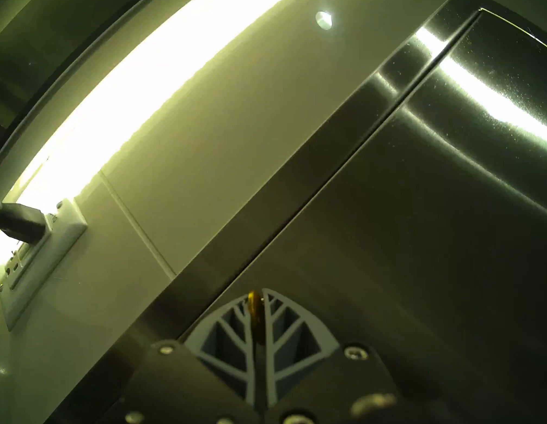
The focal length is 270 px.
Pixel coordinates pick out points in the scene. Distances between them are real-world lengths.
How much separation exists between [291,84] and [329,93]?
0.03m

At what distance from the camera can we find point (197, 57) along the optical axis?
21.1 centimetres

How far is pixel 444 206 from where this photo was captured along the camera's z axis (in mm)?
119

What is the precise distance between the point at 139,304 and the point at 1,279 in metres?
0.16

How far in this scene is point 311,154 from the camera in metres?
0.15

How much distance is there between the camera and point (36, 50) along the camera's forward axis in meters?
0.14

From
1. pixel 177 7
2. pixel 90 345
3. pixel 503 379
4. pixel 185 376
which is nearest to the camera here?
pixel 185 376

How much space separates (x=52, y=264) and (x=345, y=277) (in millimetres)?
204

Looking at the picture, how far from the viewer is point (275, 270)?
128mm

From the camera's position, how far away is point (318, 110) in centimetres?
16.0

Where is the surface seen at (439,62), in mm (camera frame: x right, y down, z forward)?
(100, -90, 147)

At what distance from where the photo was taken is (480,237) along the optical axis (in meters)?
0.11

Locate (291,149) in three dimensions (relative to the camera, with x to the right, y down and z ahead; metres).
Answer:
(0.011, -0.037, 0.155)

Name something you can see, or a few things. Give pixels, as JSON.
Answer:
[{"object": "key", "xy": [253, 307]}]

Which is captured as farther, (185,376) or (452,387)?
(452,387)

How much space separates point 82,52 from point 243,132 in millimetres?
132

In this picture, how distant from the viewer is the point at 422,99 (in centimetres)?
14.1
